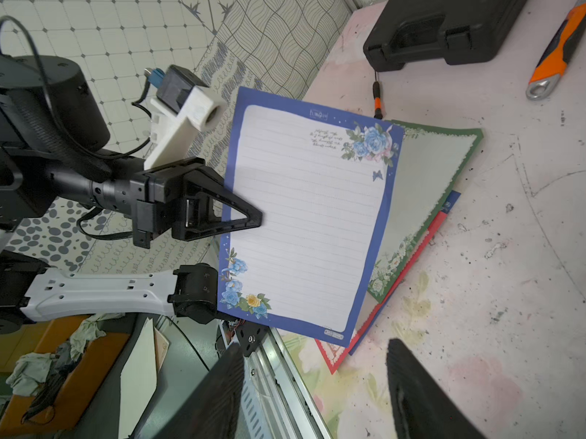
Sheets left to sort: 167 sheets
**Question:** Tell me if the thin screwdriver near 377,98 is nearer to the camera than 930 mm. Answer yes or no.
**Answer:** yes

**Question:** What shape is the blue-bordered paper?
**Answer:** Rectangular

**Question:** Estimate the camera's range to the spot at pixel 498,185. Give it in millimetres. Answer in a sentence.
**Answer:** From where the picture was taken, the spot at pixel 498,185 is about 272 mm away.

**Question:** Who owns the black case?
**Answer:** The photo doesn't show who owns it.

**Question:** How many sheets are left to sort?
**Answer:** There are 167 sheets left to sort.

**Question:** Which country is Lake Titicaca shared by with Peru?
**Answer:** Bolivia

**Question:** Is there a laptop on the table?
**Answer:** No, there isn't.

**Question:** Give me the range from the camera to the black tool case near 439,30. Give it in millimetres. Answer in a sentence.
**Answer:** Looking through the camera, the black tool case near 439,30 is about 340 mm away.

**Question:** Which has the larger depth value, the spot near 557,53 or the spot at pixel 529,380? Answer in a sentence.
**Answer:** Between the spot near 557,53 and the spot at pixel 529,380, the more distant from the lens is the spot near 557,53.

